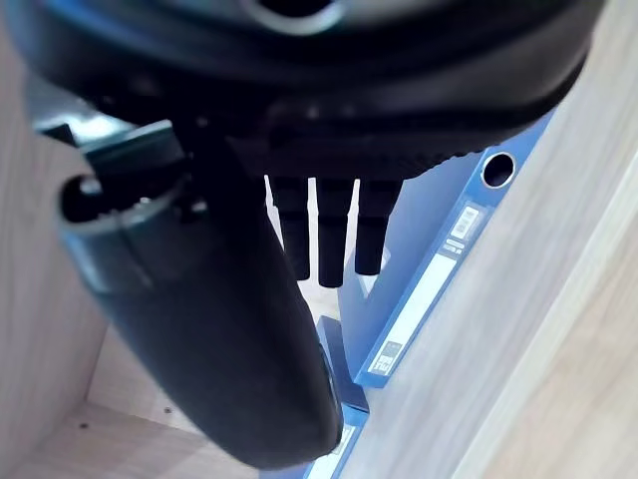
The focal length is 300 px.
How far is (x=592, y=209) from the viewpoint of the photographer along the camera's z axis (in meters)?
0.175

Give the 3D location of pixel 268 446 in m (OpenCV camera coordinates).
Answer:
(-0.015, 0.054, 0.079)

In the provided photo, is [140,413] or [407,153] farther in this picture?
[140,413]

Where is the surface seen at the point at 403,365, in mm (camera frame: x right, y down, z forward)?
(78, 122, 300)

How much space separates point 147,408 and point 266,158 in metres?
0.619

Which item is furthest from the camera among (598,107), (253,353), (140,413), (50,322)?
(140,413)

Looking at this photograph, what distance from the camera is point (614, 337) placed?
15.3 centimetres

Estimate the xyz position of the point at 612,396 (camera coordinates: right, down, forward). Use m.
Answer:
(0.155, 0.083, 0.159)

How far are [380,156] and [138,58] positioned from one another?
47 millimetres

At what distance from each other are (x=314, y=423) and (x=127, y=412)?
0.600 metres

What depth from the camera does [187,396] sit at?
0.064 metres

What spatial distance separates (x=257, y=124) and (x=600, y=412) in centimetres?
22.7

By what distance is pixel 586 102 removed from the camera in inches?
8.10

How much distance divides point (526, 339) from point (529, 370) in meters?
0.018

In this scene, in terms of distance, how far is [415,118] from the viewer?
56 millimetres

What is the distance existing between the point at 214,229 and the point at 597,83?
0.899 feet

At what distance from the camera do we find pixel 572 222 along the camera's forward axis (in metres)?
0.185

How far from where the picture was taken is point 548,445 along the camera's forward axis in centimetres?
17.0

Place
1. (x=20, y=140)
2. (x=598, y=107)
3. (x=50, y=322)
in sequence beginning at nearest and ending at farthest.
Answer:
(x=598, y=107) < (x=20, y=140) < (x=50, y=322)

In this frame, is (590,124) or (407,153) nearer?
(407,153)

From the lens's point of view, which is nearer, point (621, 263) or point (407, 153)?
point (407, 153)

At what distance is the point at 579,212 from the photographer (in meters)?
0.182

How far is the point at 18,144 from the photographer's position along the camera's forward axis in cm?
24.4
